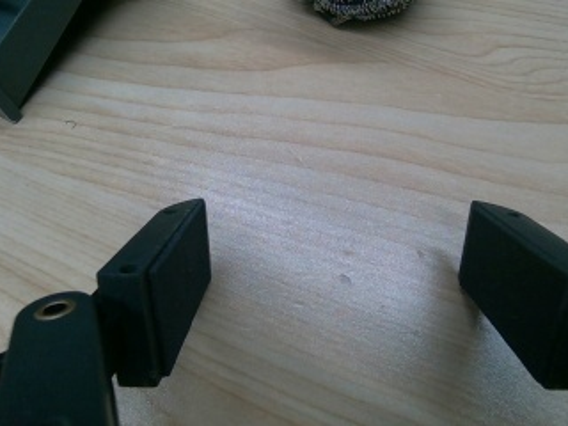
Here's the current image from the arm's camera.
> Give me the depth of the spot at pixel (164, 258). Measure in centimetres. A rough figure will do. Answer in JSON.
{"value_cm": 7}
> Estimate the camera's range to the spot at pixel (522, 219). Measure in centimetres. A rough figure will do. Answer in JSON.
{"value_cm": 8}
> Which lies at the greater depth: the spot at pixel (71, 247) or the spot at pixel (311, 80)? Answer in JSON.
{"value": "spot at pixel (311, 80)"}
> How far into the scene is the spot at pixel (233, 407), counting from the camera in centimetres? A rough figure will do. Answer in JSON.
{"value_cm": 9}
> How far back from the lens is the spot at pixel (501, 22) in centimetres? A rough figure will do. Answer in JSON.
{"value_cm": 15}
